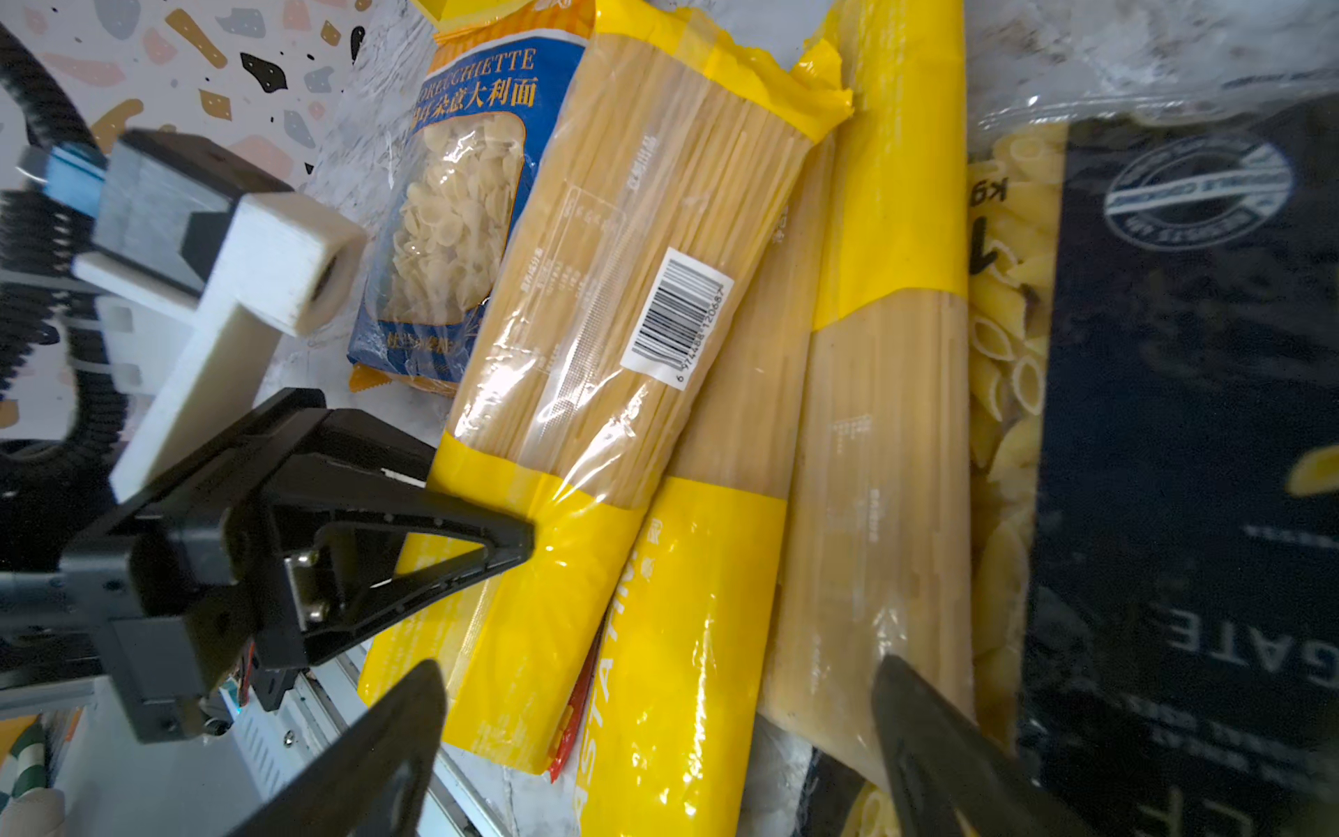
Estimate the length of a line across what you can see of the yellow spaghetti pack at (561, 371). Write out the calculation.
Actual size ≈ 7.8 cm
Endpoints: (479, 334), (682, 427)
Apparent size = √((682 - 479)² + (427 - 334)²) = 223 px
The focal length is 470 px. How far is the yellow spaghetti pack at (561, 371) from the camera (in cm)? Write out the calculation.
Distance from the camera = focal length × actual size / apparent size = 470 × 7.8 / 223 = 16.4 cm
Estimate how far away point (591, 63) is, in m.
0.161
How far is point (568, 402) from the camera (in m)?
0.162
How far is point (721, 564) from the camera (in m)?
0.149
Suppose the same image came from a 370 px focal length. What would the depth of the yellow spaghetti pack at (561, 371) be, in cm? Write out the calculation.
Distance from the camera = focal length × actual size / apparent size = 370 × 7.8 / 223 = 12.9 cm
